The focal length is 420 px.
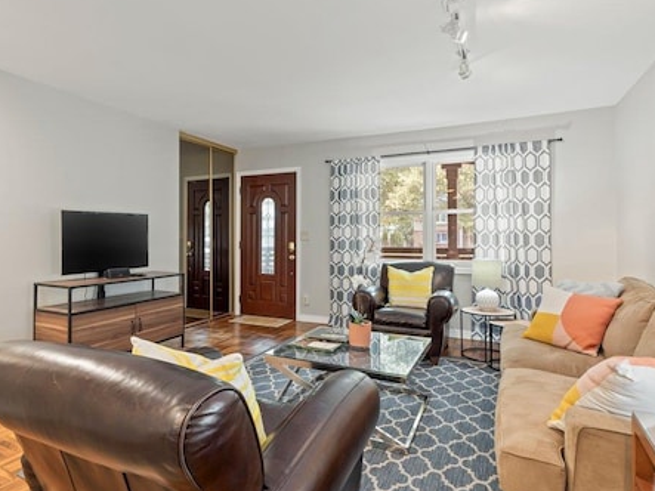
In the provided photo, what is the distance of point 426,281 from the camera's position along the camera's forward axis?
14.3 feet

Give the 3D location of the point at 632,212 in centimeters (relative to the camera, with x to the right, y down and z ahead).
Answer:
(253, -28, 378)

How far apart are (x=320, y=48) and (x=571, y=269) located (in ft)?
10.9

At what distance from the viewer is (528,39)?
2826mm

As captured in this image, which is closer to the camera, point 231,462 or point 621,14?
point 231,462

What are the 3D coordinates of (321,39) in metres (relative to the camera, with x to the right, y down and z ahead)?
(-0.05, -1.32, 2.71)

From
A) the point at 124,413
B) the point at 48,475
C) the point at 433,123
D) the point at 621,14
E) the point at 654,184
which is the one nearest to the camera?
the point at 124,413

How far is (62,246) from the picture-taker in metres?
3.37

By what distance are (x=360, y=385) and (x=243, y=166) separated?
497 centimetres

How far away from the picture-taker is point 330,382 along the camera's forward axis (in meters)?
1.44

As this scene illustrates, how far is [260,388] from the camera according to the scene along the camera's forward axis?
315 cm

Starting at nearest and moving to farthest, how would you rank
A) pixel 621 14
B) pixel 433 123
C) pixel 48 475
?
pixel 48 475
pixel 621 14
pixel 433 123

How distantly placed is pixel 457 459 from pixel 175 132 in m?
4.28

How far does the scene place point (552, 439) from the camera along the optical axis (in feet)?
5.09

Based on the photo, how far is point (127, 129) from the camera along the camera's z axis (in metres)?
4.15

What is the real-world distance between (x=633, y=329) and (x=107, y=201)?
4.16m

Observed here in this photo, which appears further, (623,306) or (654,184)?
(654,184)

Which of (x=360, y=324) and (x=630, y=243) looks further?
(x=630, y=243)

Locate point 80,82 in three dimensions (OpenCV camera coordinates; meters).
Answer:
(-2.02, -1.33, 3.28)

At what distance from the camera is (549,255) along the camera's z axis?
443cm

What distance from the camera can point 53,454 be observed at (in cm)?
96

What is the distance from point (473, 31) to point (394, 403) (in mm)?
2466

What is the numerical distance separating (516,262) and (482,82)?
1.90m
